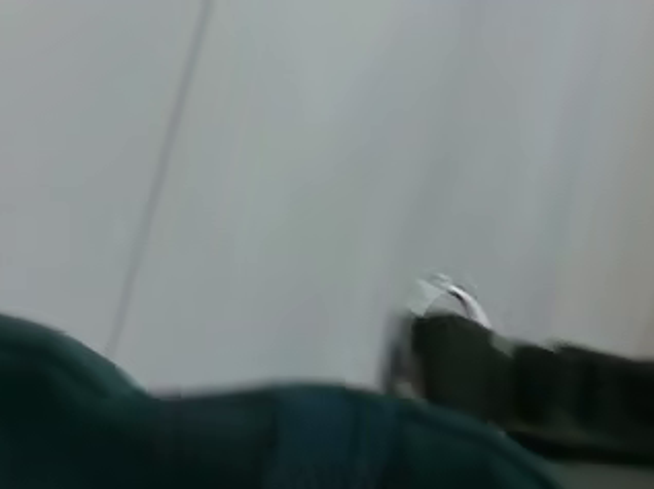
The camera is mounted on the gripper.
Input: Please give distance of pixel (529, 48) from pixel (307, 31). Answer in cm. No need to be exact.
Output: About 37 centimetres.
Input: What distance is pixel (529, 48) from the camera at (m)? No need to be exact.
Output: About 1.10 metres.
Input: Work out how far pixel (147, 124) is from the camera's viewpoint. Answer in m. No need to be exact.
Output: About 0.67 metres.
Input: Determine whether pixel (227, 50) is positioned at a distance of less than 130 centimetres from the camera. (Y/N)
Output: Y.
